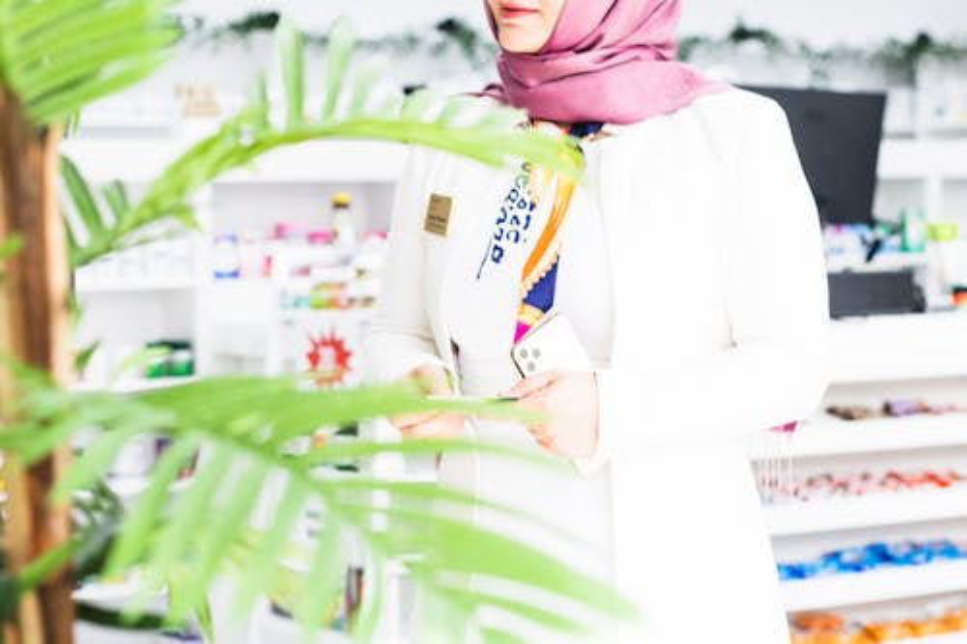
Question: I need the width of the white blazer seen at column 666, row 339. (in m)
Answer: Maybe 0.51 m.

